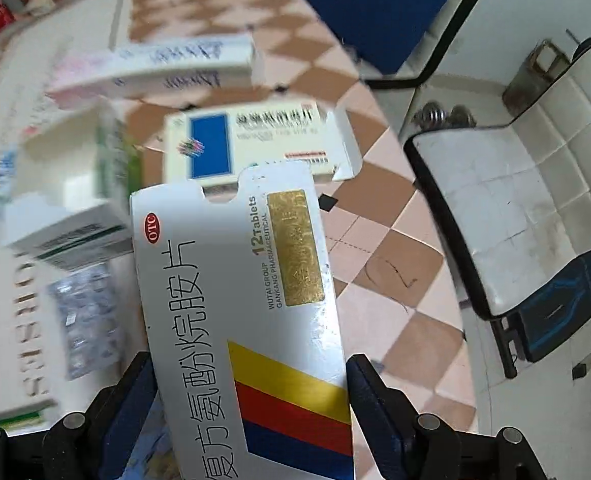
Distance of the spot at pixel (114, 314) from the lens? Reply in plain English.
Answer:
That's 179 mm.
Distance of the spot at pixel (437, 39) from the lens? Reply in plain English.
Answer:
That's 611 mm.
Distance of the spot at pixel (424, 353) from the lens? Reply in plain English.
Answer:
That's 199 mm.
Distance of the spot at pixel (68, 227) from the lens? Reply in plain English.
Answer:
That's 140 mm.
